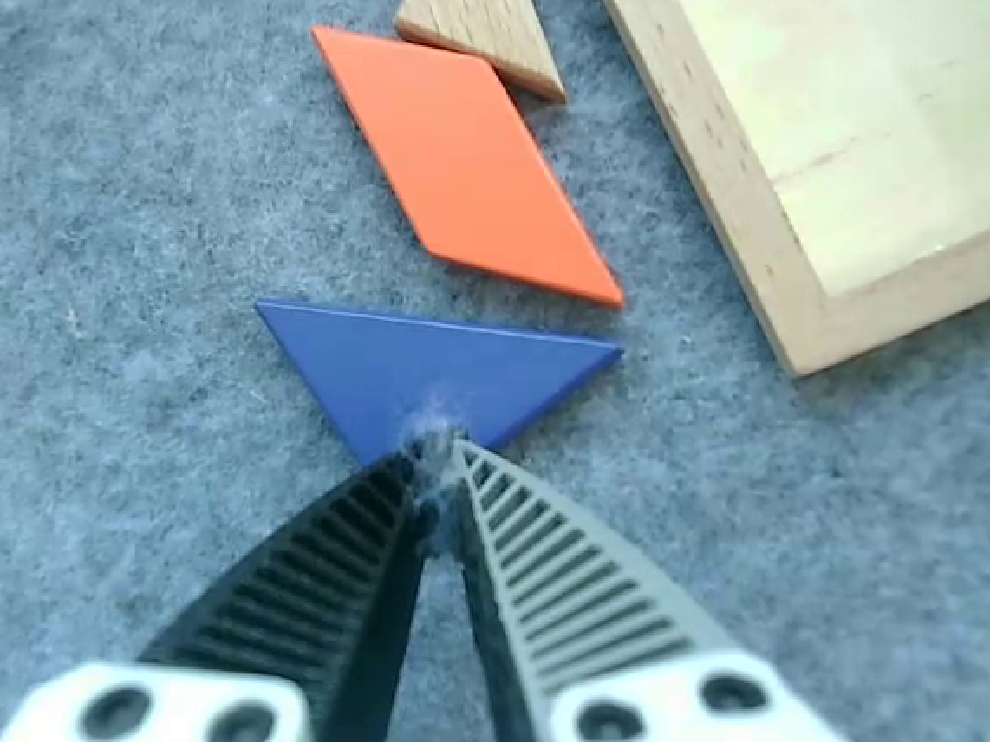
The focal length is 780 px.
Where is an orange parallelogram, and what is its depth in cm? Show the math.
Location: (484, 201)
Edge pixels: (403, 204), (527, 132)
Span in the image = sqrt((527 - 403)**2 + (204 - 132)**2) = 143 px
True span ~ 2.5 cm
Distance = focal length * true span / span in the image = 780 * 2.5 / 143 = 13.6 cm
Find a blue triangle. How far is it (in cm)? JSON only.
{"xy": [392, 378], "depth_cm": 13.4}
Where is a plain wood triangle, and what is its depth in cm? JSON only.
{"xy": [468, 2], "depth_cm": 13.8}
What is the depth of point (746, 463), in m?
0.130
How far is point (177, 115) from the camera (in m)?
0.157
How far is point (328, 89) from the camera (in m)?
0.152
